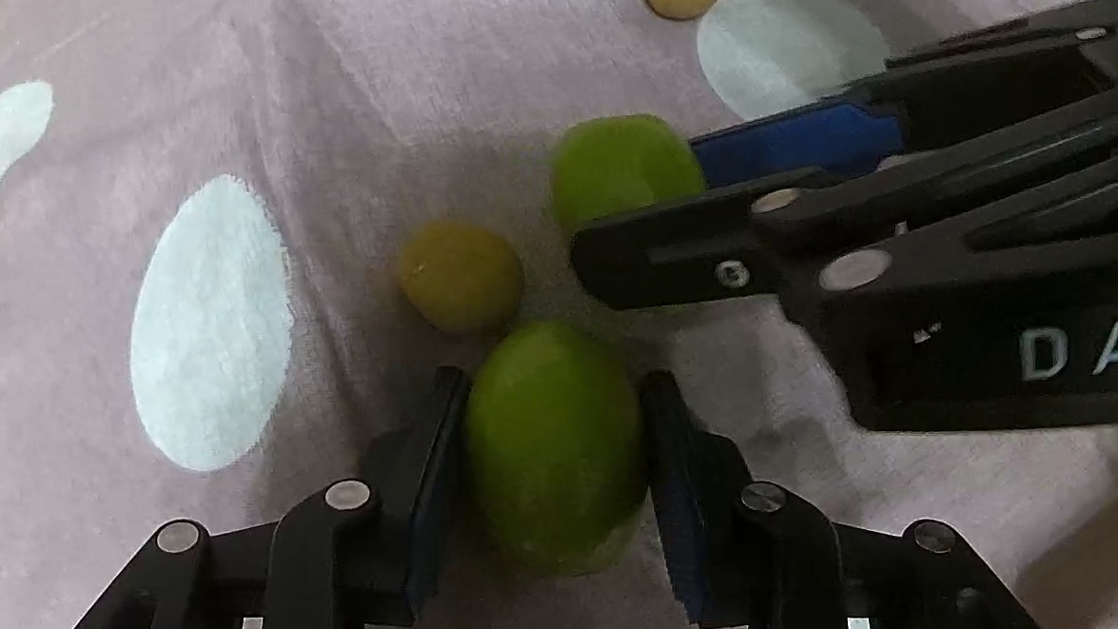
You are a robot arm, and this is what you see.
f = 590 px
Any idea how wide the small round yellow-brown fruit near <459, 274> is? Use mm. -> 27 millimetres
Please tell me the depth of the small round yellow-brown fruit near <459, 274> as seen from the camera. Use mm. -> 119 millimetres
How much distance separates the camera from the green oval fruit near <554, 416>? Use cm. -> 9.4 centimetres
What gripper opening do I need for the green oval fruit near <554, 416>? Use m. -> 0.031 metres
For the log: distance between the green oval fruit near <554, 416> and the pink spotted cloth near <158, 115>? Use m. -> 0.169 metres
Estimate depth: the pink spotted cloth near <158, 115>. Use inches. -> 6.5 inches
